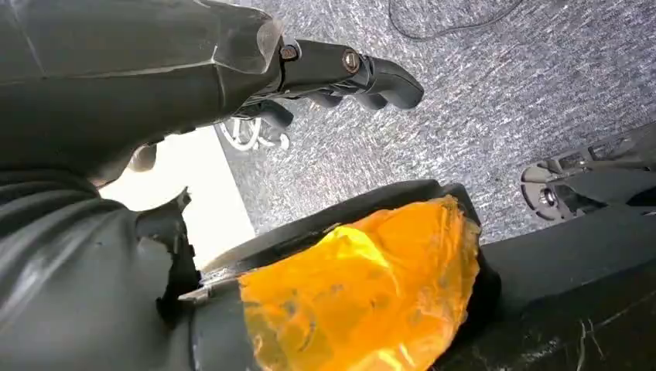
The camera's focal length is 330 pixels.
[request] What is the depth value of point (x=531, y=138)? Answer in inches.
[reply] 19.3
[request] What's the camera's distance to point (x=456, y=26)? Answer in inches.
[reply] 20.0
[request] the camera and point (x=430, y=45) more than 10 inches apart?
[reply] Yes
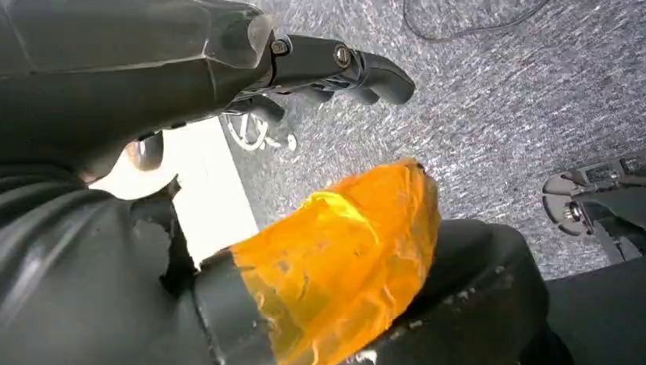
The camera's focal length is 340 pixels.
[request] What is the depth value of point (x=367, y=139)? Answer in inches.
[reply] 26.4
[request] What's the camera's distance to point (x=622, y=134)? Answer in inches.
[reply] 16.1
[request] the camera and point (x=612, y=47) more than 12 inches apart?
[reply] Yes
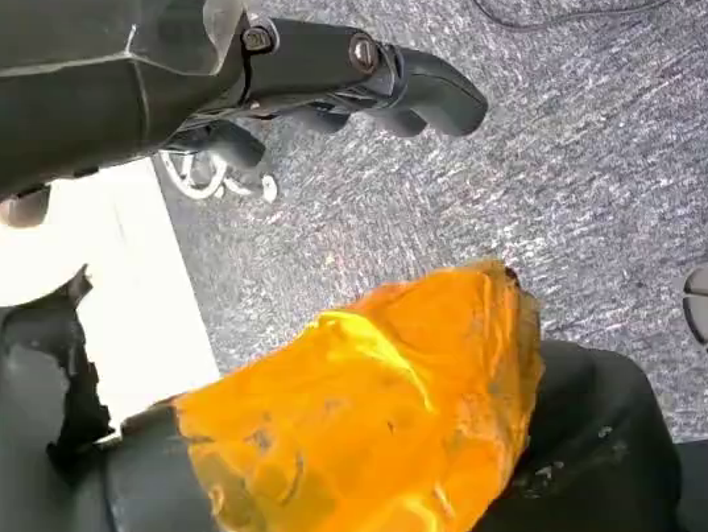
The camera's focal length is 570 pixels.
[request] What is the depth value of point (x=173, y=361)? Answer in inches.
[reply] 39.6
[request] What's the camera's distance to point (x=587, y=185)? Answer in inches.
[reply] 21.3
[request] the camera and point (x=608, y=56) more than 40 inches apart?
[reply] No
